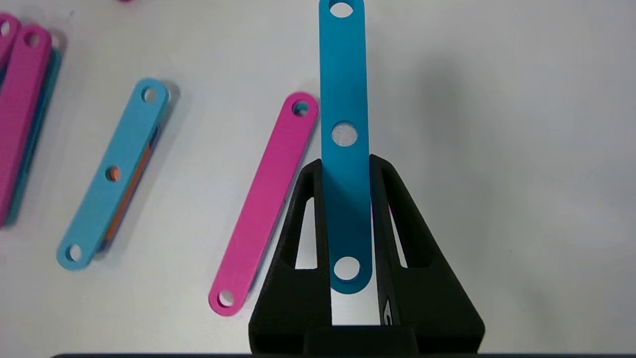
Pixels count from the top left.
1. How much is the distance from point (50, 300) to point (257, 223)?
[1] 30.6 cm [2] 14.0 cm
[2]
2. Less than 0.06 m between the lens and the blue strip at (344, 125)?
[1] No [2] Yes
[1]
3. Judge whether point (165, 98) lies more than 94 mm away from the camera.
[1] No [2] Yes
[2]
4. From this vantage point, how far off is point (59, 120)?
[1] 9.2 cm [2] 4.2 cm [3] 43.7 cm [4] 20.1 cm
[4]
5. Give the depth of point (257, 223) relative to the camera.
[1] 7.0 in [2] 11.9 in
[1]
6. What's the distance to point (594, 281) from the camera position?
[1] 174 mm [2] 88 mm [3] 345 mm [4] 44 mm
[1]
